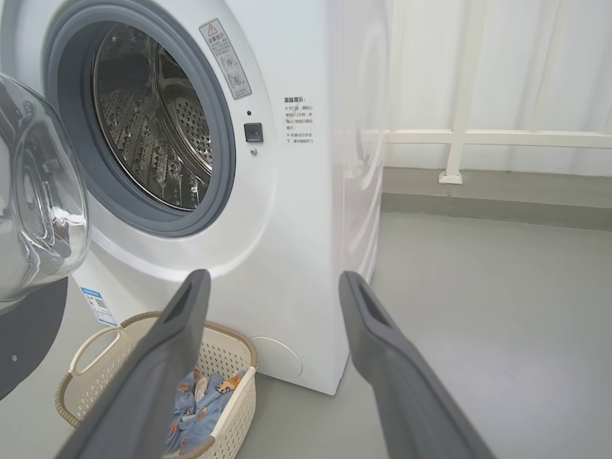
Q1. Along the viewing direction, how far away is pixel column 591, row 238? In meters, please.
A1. 0.927 meters.

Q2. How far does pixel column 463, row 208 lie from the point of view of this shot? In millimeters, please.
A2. 1077 millimeters.

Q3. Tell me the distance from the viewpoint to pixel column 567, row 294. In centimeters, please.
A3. 75.6 centimeters.

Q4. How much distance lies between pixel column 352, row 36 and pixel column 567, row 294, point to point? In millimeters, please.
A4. 737 millimeters.

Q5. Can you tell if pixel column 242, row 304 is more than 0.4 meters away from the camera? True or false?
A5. True.

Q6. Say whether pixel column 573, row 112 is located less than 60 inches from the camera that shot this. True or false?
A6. True.

